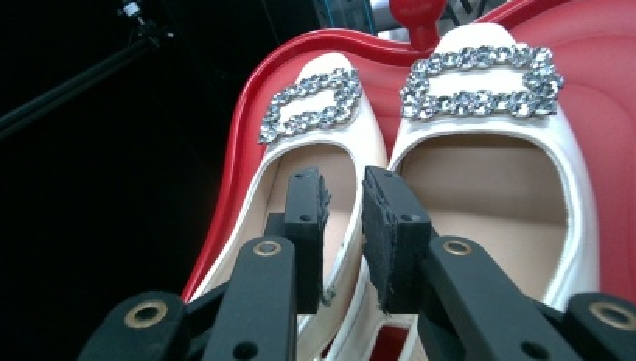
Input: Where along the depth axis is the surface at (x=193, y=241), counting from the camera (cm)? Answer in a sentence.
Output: The surface at (x=193, y=241) is at a depth of 133.0 centimetres.
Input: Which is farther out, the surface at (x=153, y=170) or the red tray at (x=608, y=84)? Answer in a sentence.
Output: Ranking the surface at (x=153, y=170) and the red tray at (x=608, y=84) by depth, the farther comes out as the surface at (x=153, y=170).
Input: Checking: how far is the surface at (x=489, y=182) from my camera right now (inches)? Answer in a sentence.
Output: From the viewpoint of this photo, the surface at (x=489, y=182) is 6.0 inches away.
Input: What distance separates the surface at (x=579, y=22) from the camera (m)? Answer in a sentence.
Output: Relative to the camera, the surface at (x=579, y=22) sits at a depth of 0.164 metres.
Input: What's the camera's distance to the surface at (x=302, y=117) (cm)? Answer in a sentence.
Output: From the lens, the surface at (x=302, y=117) is about 16.6 centimetres away.
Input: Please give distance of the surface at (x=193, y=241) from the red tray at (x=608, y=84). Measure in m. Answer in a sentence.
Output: The red tray at (x=608, y=84) lies at a distance from the surface at (x=193, y=241) of about 1.363 metres.
